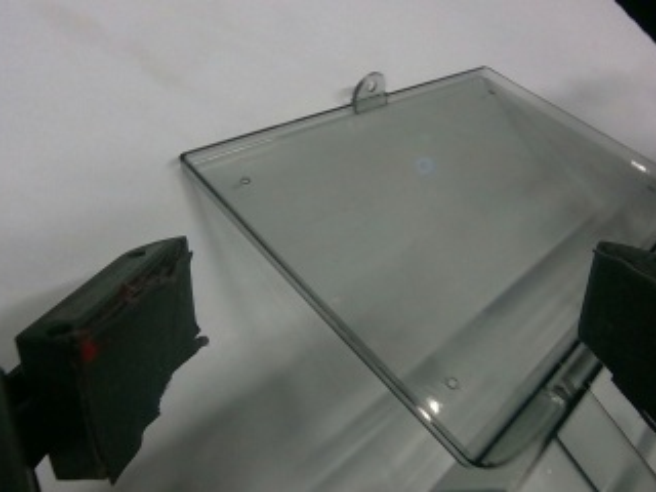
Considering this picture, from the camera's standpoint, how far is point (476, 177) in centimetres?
20.4

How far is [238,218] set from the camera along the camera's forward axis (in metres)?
0.15

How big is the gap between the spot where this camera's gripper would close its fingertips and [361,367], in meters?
0.04

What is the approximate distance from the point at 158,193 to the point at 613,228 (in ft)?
0.72

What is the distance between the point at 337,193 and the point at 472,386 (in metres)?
0.08

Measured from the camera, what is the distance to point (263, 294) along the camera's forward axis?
0.14 metres

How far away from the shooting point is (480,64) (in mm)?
254

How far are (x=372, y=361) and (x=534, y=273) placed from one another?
9.1 centimetres

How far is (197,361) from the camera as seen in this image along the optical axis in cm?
12.4

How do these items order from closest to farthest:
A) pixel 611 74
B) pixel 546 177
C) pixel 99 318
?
1. pixel 99 318
2. pixel 546 177
3. pixel 611 74

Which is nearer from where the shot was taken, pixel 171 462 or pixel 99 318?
pixel 99 318

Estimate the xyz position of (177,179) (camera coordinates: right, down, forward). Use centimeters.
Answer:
(-4.9, -2.2, 14.8)

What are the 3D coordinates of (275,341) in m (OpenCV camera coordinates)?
(-0.015, 0.029, 0.134)

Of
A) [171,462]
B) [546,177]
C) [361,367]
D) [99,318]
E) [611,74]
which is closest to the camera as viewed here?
[99,318]

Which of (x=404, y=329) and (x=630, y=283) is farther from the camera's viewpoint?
(x=404, y=329)

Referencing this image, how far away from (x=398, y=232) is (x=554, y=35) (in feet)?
0.80

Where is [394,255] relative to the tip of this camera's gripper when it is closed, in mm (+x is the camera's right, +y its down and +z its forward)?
(11, -4, 52)

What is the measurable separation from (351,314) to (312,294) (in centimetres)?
1.5

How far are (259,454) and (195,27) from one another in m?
0.16

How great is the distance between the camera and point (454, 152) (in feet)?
0.68

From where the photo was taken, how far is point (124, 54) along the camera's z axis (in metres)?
0.16

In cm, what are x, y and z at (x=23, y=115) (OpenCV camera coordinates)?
(-9.3, -4.0, 13.9)

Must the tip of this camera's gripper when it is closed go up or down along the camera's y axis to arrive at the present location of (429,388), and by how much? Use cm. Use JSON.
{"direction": "down", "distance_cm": 3.9}

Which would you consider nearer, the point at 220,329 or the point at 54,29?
the point at 220,329

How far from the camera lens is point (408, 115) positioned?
0.677ft

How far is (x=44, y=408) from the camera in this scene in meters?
0.06

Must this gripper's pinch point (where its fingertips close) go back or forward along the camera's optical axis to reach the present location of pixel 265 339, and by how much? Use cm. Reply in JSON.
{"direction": "forward", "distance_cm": 2.0}
